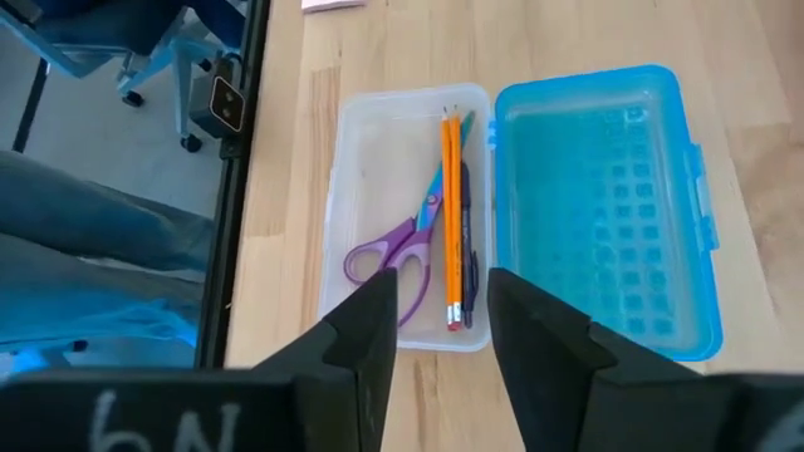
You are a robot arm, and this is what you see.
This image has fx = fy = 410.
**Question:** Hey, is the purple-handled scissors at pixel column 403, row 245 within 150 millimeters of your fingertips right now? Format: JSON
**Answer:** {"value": false}

